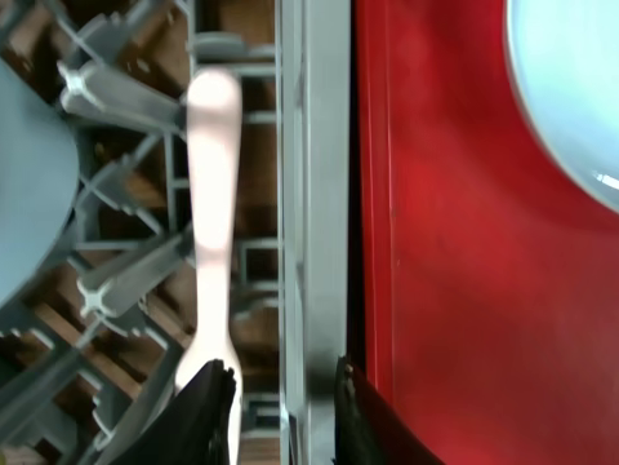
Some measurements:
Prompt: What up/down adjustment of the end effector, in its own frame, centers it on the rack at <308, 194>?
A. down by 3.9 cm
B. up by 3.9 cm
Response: B. up by 3.9 cm

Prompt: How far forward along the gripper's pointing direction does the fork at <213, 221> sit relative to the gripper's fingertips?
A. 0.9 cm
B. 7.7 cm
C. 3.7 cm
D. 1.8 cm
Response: B. 7.7 cm

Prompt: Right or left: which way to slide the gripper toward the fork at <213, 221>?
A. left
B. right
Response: A. left

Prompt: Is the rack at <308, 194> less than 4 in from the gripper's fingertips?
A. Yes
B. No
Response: A. Yes

